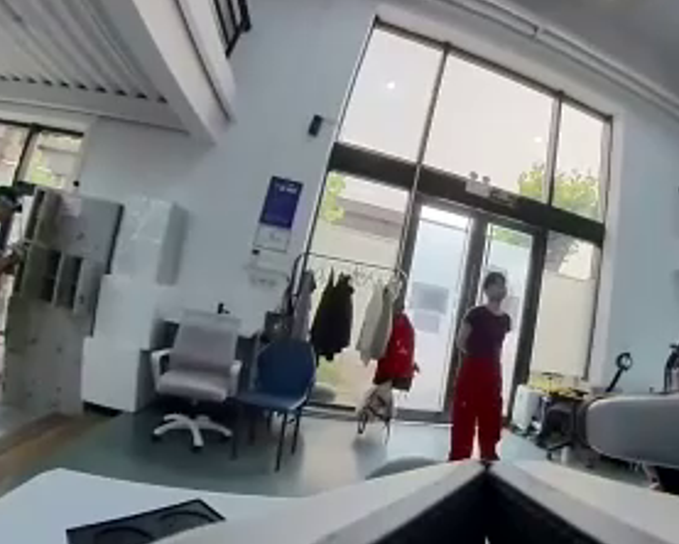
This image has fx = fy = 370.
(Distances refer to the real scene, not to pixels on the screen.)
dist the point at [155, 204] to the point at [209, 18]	1495 mm
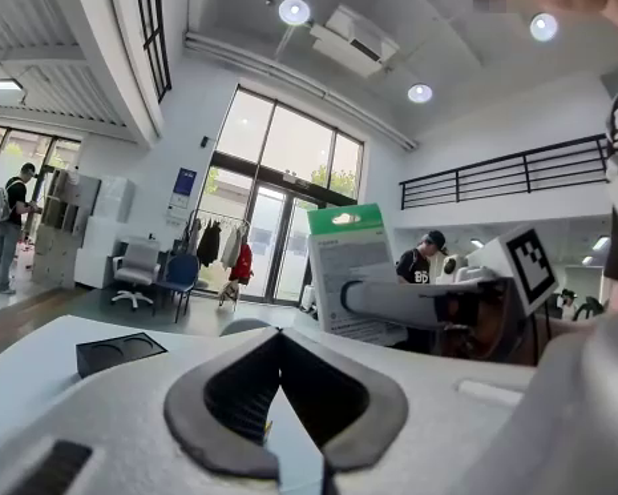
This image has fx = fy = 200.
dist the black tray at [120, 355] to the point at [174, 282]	2474 mm
